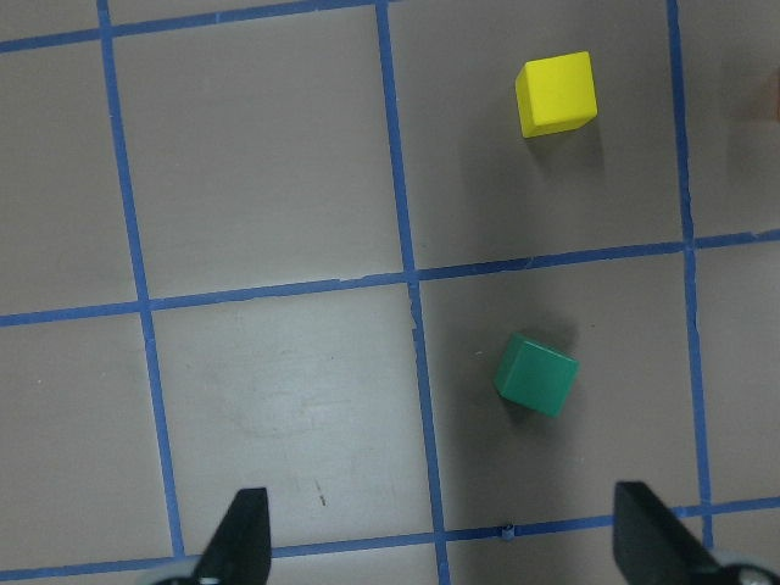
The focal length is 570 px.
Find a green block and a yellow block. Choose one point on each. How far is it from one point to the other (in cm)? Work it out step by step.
Green block: pixel (534, 378), depth ≈ 45.7 cm
Yellow block: pixel (556, 92), depth ≈ 43.9 cm
Offset across the image ≈ 22.6 cm
Depth offset = 45.7 - 43.9 = 1.8 cm
Straight-line distance = √(offset across the image² + depth offset²) = √(22.6² + 1.8²) = 22.7 cm
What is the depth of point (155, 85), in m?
0.50
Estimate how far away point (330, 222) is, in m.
0.50
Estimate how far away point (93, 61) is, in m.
0.50
